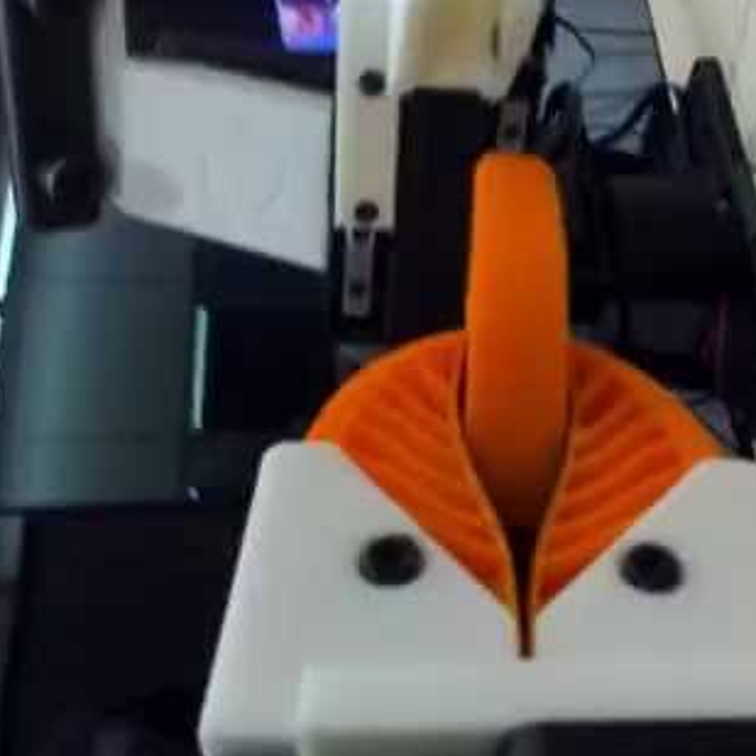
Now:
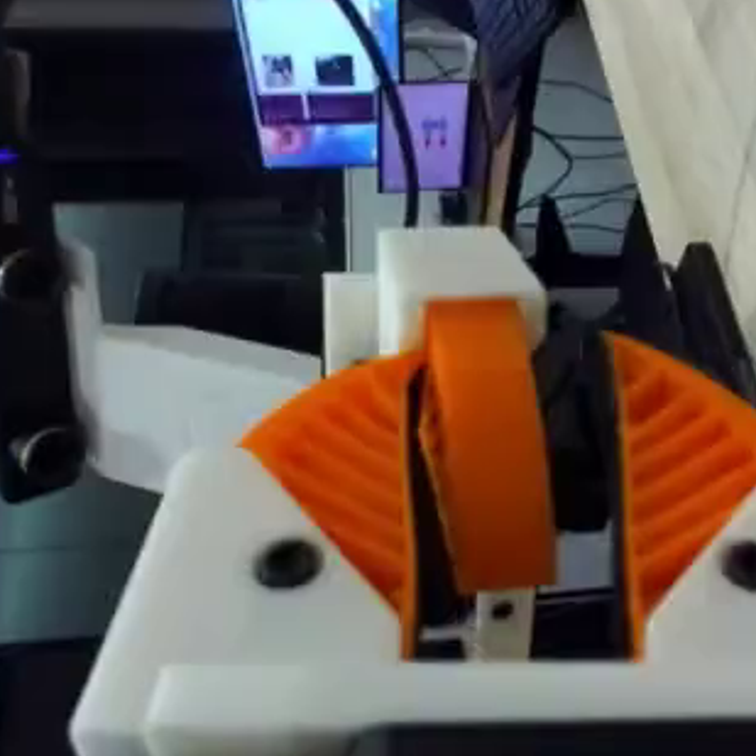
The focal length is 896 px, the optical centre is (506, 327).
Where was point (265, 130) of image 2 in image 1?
[285, 9]
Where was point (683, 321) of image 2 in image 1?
[687, 132]
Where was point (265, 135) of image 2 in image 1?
[285, 14]
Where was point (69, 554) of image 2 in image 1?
[94, 433]
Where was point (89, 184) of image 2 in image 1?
hidden
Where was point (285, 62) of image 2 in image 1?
out of view
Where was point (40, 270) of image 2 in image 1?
out of view
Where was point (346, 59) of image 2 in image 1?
out of view
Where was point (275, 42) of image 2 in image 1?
out of view
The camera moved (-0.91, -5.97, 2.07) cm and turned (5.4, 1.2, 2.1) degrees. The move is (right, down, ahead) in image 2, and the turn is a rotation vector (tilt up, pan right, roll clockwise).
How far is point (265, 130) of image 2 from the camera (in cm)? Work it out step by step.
In image 1: (285, 9)
Lens distortion: small
Without the rotation = (285, 9) rotated by (-5.4, -1.2, -2.1) degrees = (262, 108)
Parallax in y = 108 - 130 = -22 px
Pixels from centre = 108 - 327 = -219 px
Depth = (focal length * move down - pixels from centre * move ahead) / parallax = (896 * (-5.97) - (-219) * 2.07) / (-22) = (-5349.12 - (-453.33)) / (-22) = -4895.79 / (-22) = 222.5 cm
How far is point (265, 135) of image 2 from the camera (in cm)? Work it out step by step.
In image 1: (285, 14)
Lens distortion: small
Without the rotation = (285, 14) rotated by (-5.4, -1.2, -2.1) degrees = (262, 113)
Parallax in y = 113 - 135 = -22 px
Pixels from centre = 113 - 327 = -214 px
Depth = (focal length * move down - pixels from centre * move ahead) / parallax = (896 * (-5.97) - (-214) * 2.07) / (-22) = (-5349.12 - (-442.98)) / (-22) = -4906.14 / (-22) = 223.0 cm
